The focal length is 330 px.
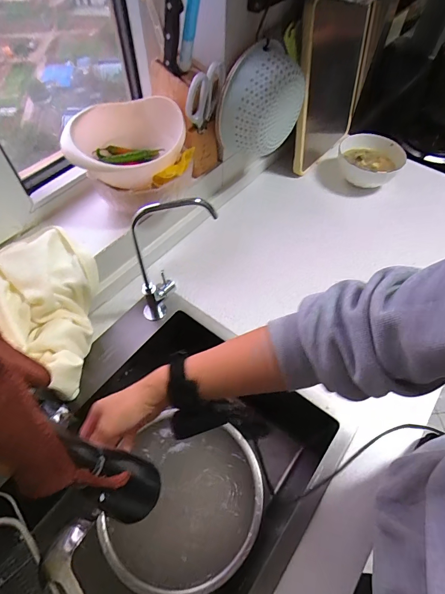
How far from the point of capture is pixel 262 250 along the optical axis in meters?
1.00

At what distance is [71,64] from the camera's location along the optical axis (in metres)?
0.72

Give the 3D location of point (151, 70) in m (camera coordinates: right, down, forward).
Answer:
(-0.135, -0.431, 0.631)

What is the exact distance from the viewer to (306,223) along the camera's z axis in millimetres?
926

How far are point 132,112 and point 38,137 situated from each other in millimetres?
360

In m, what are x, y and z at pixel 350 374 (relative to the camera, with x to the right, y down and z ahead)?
(0.119, 0.072, 0.309)

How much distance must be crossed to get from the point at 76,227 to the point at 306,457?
2.246 feet

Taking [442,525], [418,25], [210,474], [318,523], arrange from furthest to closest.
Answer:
1. [418,25]
2. [210,474]
3. [318,523]
4. [442,525]

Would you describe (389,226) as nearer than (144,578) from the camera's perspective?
No

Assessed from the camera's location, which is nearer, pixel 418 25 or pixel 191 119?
pixel 191 119

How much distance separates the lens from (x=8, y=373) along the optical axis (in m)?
0.20

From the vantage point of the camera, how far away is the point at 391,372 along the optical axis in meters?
0.28

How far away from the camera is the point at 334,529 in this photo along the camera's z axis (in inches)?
17.90

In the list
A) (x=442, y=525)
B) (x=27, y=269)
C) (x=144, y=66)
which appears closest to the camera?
(x=442, y=525)

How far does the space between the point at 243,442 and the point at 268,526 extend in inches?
6.09

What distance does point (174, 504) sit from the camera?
55.6 cm

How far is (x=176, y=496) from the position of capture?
564 mm

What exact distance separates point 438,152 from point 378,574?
3.556 feet

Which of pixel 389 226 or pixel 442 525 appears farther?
pixel 389 226

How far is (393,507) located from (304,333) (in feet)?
0.83

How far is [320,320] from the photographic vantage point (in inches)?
12.38

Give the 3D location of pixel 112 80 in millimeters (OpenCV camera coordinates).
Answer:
(-234, -461, 707)

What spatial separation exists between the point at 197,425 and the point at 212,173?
585 millimetres
